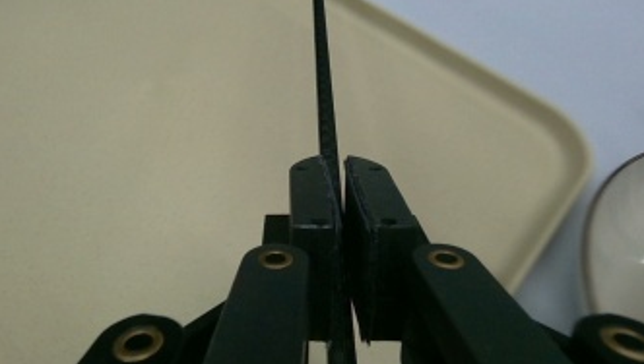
Prompt: Find the distance between the beige tray near 82,128 and the camera. Answer in a sentence.
Response: The estimated depth of the beige tray near 82,128 from the camera is 19.6 centimeters.

Prompt: Tell me how far it is between the beige tray near 82,128 and the surface at 520,279. Answer in a sentence.
Response: The distance of the beige tray near 82,128 from the surface at 520,279 is about 20.2 centimeters.

Prompt: Is the surface at 84,4 more in the foreground than the surface at 491,200?
Response: nope

Prompt: Depth comparison between the surface at 635,84 and the surface at 233,88: which is farther? Answer in a sentence.
Response: From the camera's viewpoint, the farther of the surface at 635,84 and the surface at 233,88 is the surface at 635,84.

Prompt: please estimate depth for the surface at 520,279
Answer in a sentence.
Response: Judging by eye, the surface at 520,279 is 16.1 centimeters from the camera.

